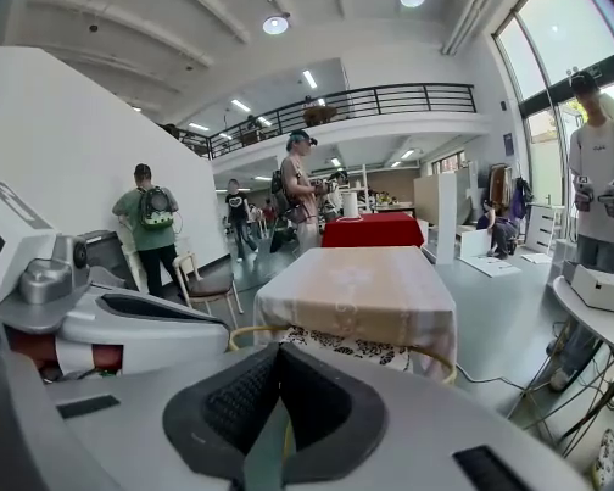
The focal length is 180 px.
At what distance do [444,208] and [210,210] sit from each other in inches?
147.18

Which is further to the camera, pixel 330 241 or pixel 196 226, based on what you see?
pixel 196 226

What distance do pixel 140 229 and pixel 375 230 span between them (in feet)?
7.074

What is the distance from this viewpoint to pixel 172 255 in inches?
70.16

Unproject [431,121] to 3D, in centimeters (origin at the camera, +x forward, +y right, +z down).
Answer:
(336.6, 285.7, -274.8)

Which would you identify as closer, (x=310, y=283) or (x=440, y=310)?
(x=440, y=310)

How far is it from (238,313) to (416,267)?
1575mm

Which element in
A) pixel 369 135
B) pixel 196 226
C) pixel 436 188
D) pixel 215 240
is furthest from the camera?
pixel 369 135

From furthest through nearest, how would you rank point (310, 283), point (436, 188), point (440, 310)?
point (436, 188), point (310, 283), point (440, 310)

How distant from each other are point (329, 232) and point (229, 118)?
183.16 inches

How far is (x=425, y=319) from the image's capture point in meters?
0.427

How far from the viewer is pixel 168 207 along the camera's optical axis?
1.591 m

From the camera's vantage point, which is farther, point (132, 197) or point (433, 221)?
point (433, 221)

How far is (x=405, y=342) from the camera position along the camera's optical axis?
47.1cm

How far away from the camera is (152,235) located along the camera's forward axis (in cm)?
148.7

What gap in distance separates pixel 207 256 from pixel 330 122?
3.950m

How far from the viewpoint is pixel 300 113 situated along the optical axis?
13.584 feet

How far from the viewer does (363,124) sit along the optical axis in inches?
147.38

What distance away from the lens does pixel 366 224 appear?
4.577ft

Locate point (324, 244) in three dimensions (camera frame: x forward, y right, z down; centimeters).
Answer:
(149.1, 14.3, -1.0)

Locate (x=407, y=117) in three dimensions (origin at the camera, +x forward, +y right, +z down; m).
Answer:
(3.483, 2.308, -2.826)

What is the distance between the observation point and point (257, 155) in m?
4.333

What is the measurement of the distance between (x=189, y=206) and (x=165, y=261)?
1215mm
